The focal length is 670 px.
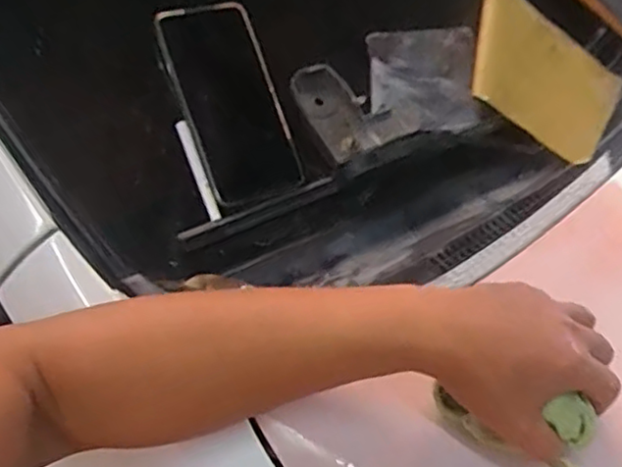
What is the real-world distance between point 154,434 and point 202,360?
58 mm

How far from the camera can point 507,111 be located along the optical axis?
0.641m

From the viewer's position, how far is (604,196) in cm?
61.4

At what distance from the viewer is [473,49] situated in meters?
0.681

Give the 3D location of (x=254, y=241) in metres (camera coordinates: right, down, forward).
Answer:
(-0.045, 0.007, 0.541)

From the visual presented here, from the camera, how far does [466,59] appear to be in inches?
26.63

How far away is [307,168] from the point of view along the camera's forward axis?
562 mm

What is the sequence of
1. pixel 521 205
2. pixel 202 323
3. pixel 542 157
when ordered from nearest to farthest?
1. pixel 202 323
2. pixel 521 205
3. pixel 542 157

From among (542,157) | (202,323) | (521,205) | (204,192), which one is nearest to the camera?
(202,323)

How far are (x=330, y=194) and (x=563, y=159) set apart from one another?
25.4 centimetres

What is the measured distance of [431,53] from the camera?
0.659 m

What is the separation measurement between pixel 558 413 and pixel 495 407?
0.046 m

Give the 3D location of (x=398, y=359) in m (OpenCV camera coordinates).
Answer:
(0.053, 0.076, 0.402)

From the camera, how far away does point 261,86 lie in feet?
1.837

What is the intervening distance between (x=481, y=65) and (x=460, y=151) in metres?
0.094

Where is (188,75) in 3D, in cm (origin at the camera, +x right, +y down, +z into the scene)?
(-9.7, -12.6, 54.3)

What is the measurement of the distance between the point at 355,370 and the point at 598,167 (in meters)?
0.369

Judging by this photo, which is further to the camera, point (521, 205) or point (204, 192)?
point (521, 205)

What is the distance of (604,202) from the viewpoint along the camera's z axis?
61.0cm

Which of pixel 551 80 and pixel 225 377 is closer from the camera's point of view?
pixel 225 377

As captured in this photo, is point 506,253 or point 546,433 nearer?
point 546,433

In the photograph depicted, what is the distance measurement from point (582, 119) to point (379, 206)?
24.9 cm

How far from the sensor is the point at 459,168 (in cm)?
62.0
